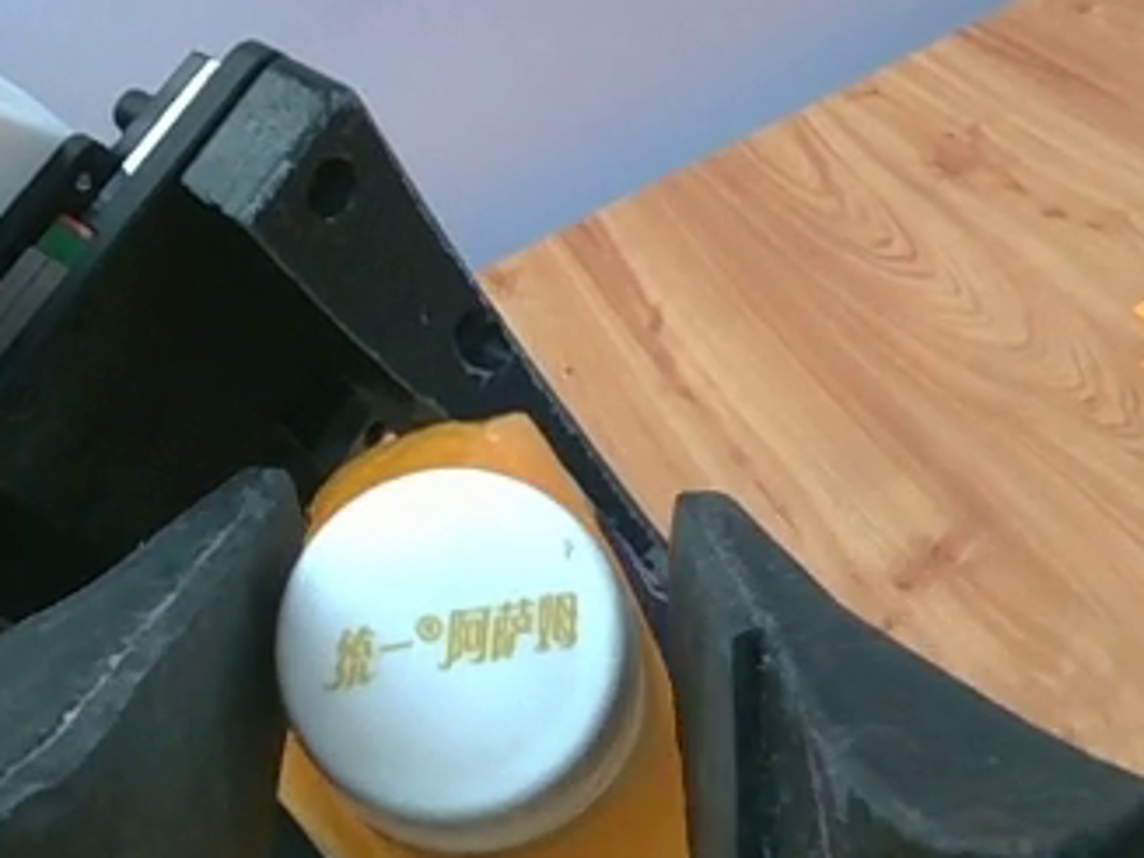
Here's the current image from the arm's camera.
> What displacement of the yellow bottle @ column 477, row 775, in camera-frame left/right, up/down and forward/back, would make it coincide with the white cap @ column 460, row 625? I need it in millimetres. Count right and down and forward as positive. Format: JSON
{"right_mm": -2, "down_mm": -11, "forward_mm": 3}
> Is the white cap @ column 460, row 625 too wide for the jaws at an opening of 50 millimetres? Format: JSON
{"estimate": false}
